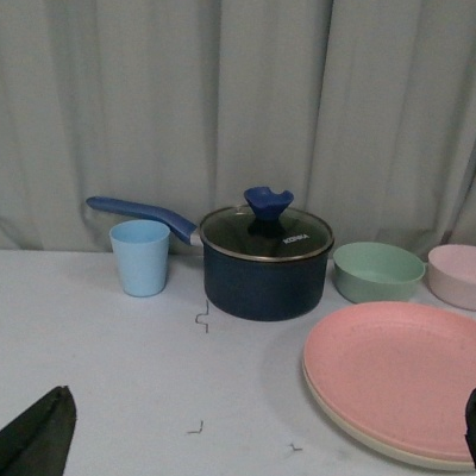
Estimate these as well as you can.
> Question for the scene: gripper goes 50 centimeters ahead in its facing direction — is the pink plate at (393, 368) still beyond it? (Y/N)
N
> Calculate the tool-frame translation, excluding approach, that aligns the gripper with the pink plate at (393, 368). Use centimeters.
Right: 17.5 centimeters and down: 24.8 centimeters
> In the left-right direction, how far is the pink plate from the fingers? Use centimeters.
Right: 17.5 centimeters
